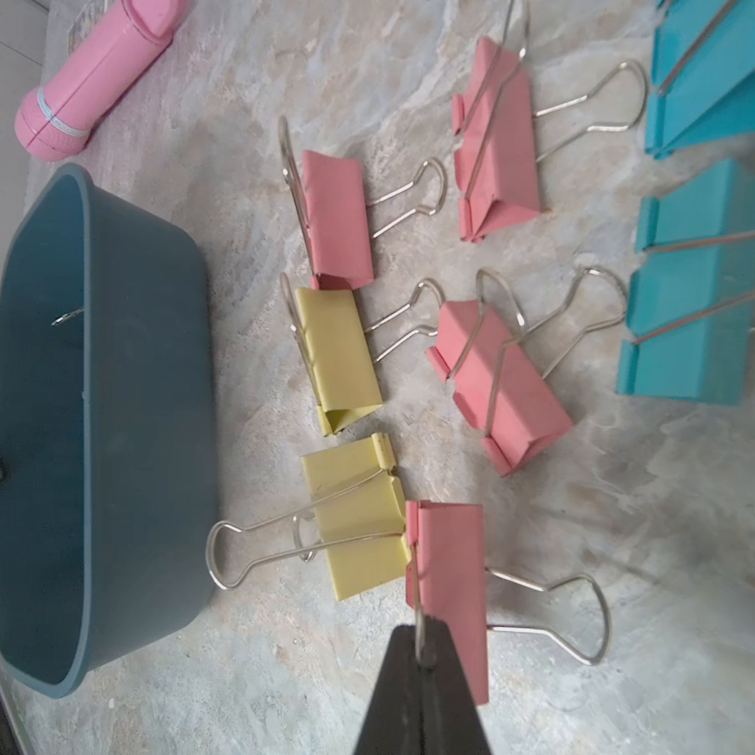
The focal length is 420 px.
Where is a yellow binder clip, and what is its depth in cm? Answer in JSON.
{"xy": [357, 507], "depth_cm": 15.7}
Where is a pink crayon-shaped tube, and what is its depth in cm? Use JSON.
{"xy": [60, 111], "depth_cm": 34.4}
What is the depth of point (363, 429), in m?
0.179
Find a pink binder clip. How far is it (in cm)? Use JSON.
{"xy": [328, 192], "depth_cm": 17.2}
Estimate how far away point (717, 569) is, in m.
0.108
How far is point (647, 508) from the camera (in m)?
0.118
